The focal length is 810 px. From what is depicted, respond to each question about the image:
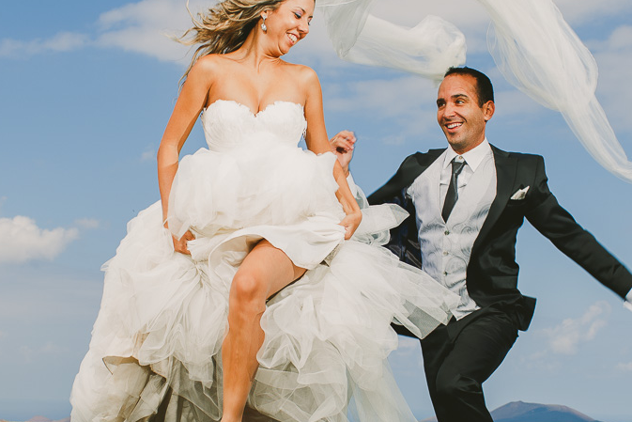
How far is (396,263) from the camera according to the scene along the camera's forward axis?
199 inches

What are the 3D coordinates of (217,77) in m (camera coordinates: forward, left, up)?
(5.17, 0.63, 0.85)

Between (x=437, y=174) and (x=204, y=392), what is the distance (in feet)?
6.93

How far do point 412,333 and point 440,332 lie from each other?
0.22 meters

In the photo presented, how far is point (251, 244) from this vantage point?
480 centimetres

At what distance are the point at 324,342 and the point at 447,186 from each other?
1466mm

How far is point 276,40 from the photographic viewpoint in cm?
524

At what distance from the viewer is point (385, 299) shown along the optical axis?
4819mm

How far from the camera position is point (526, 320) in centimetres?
531

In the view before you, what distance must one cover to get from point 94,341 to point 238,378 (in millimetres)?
1215

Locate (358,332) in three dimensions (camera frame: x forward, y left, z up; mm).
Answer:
(4681, -243, -702)

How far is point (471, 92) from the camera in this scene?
558cm

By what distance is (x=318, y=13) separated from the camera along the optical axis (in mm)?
5732

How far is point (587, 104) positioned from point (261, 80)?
7.41 ft

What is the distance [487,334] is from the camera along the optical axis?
502 centimetres

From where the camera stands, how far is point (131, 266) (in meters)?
4.93

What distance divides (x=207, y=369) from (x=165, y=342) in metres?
0.29

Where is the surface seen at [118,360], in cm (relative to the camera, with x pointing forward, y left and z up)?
(488, 121, -92)
